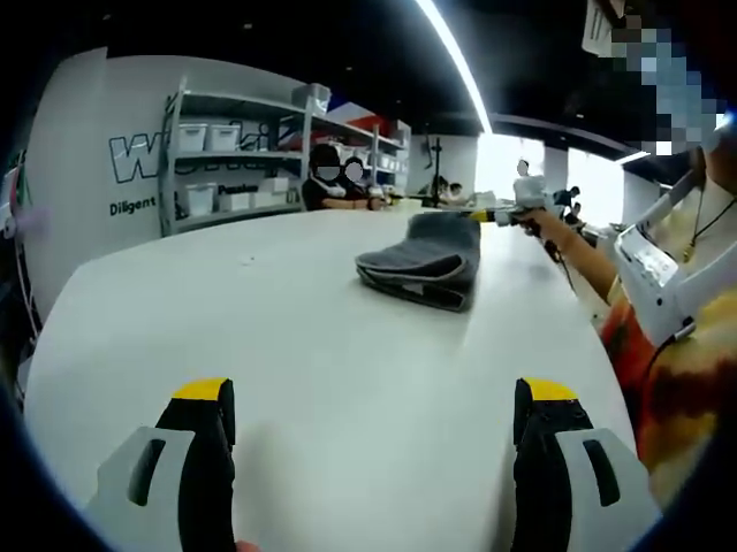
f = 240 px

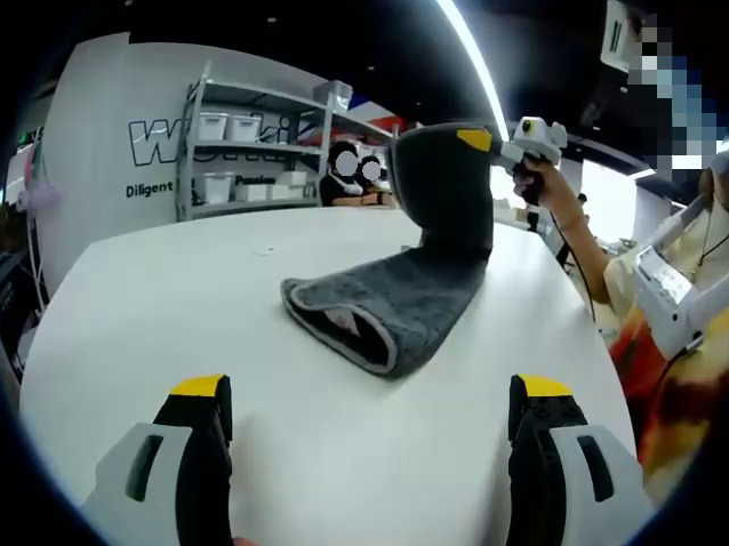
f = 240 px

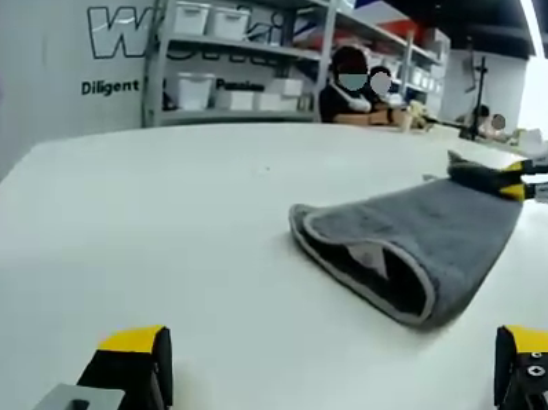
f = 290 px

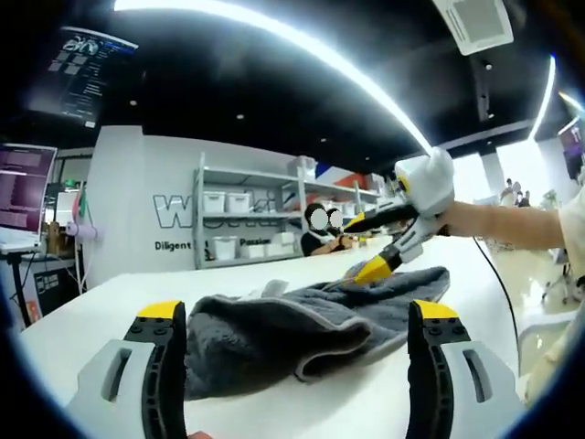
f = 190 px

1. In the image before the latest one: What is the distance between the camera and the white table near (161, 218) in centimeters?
about 29.3 centimetres
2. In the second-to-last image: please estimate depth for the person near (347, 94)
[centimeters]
about 163.5 centimetres
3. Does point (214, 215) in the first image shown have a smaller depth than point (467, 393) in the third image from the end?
no
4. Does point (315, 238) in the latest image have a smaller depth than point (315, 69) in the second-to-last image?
yes
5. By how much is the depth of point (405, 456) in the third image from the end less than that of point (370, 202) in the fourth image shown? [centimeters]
491.5 centimetres
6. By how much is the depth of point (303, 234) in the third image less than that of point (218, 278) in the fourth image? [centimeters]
45.6 centimetres
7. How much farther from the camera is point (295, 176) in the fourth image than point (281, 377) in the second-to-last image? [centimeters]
310.1 centimetres
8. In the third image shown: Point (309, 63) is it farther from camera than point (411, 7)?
no
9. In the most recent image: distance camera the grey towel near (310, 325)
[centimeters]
about 13.4 centimetres
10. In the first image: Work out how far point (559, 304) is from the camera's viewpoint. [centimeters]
about 30.4 centimetres
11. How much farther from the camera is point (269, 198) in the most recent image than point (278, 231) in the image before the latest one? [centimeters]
305.4 centimetres
